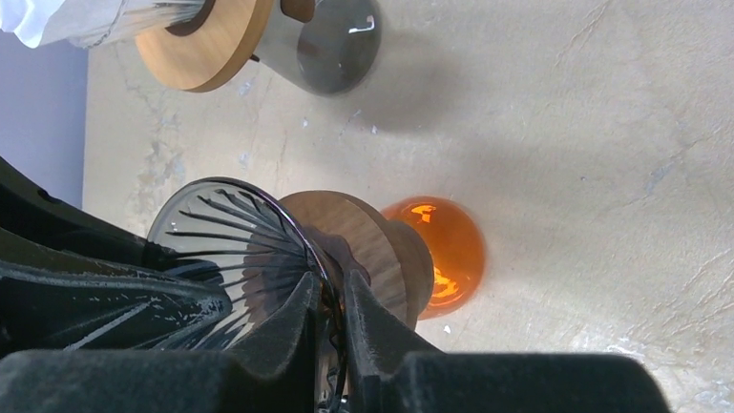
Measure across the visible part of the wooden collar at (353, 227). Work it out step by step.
True span ≈ 7.6 cm
Opposite edges: (312, 191), (429, 295)
Apparent span = √((429 - 312)² + (295 - 191)²) = 157 px
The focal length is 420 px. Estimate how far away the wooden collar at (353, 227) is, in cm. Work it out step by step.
Distance from the camera = focal length × true span / apparent span = 420 × 7.6 / 157 = 20.3 cm
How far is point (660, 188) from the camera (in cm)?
23.1
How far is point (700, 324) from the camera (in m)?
0.23
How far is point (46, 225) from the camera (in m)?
0.16
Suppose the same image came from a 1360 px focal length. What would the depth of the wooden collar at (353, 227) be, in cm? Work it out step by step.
Distance from the camera = focal length × true span / apparent span = 1360 × 7.6 / 157 = 65.8 cm
